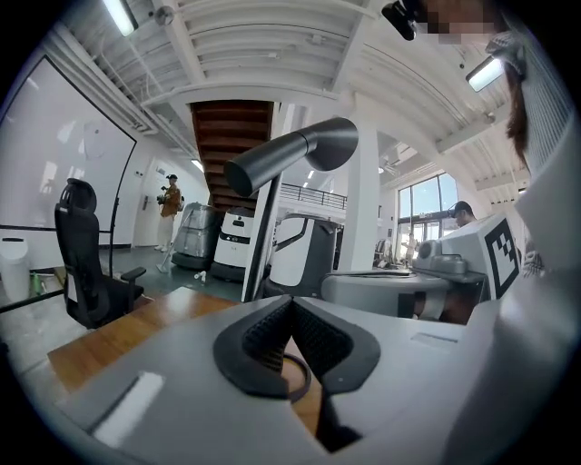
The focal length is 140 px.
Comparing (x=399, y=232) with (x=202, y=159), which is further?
(x=399, y=232)

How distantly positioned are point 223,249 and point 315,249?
126.7cm

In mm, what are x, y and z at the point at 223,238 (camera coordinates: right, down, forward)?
(-935, 111, 1843)

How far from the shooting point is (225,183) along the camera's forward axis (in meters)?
2.612

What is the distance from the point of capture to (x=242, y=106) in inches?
58.49

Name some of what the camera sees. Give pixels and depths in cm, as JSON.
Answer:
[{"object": "thin stem", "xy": [263, 241], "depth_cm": 17.3}]

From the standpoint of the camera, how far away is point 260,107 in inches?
59.36

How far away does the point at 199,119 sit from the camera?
159.3 centimetres

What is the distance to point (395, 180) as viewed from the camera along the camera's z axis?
20.457 feet

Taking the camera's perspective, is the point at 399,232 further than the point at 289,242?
Yes

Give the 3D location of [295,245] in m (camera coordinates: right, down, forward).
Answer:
(0.065, 0.163, 1.471)

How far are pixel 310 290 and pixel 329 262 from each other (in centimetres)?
37.0

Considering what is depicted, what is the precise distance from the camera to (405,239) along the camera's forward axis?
598.8 centimetres

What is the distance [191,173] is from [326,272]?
4.431 meters

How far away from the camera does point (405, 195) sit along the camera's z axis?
6236 mm

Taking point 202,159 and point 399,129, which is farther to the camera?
point 202,159

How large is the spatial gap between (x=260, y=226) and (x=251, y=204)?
301.5 cm

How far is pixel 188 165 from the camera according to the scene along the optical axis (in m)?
3.198
